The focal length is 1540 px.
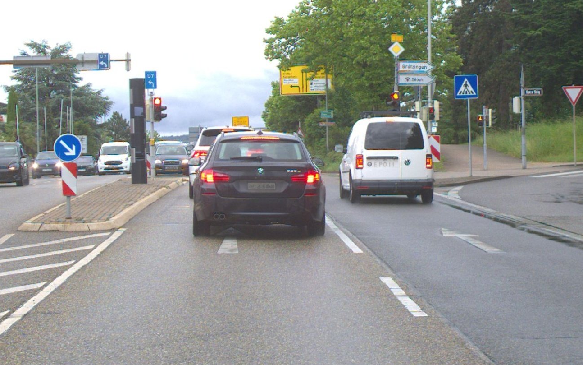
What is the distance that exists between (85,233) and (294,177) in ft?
13.9

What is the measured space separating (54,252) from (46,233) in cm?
362

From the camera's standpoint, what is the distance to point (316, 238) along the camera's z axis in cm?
2148

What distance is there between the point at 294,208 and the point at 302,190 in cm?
27

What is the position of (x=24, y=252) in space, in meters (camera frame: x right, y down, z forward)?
(-3.39, 0.89, 19.59)

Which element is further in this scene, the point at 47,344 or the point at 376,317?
the point at 376,317

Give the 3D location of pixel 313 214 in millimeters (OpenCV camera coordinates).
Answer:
(291, 419, 20322)

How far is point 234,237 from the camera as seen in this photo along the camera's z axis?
21.5 m

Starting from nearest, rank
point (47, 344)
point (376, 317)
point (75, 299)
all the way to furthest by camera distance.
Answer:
point (47, 344), point (376, 317), point (75, 299)

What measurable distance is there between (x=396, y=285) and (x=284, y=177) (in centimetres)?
570

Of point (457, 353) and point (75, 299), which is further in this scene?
point (75, 299)

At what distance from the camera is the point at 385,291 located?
47.2ft

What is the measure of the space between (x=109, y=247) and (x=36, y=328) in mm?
8046

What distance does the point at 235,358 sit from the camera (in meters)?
10.2

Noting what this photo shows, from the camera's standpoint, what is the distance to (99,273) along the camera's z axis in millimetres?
16347

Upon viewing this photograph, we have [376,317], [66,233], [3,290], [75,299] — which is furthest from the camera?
[66,233]

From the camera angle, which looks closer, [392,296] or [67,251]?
[392,296]

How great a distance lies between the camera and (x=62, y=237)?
21.9 meters

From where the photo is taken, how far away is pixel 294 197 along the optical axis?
20.4m

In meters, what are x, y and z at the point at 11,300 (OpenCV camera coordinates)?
(-2.54, 1.06, 14.00)

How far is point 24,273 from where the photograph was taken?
16.5m

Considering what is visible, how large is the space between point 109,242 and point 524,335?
10268 millimetres

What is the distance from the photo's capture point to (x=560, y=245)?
66.1 ft
